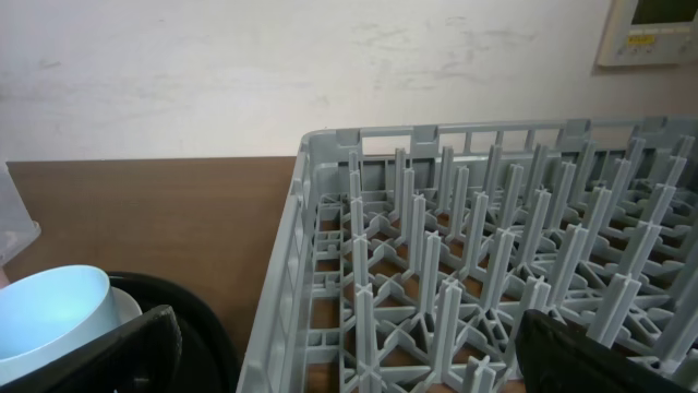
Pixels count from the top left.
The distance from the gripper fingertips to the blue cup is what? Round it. ~25 centimeters
